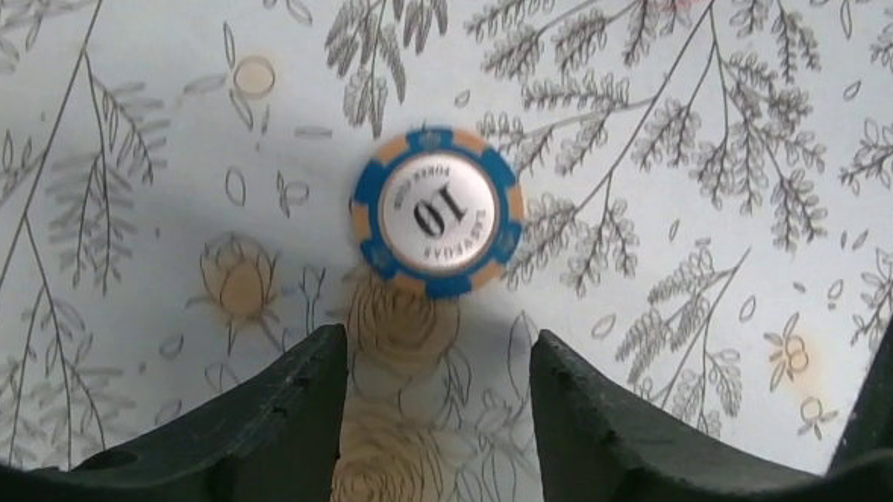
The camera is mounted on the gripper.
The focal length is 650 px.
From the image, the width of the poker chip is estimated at 1.6 in.
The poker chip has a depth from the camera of 6.1 in.
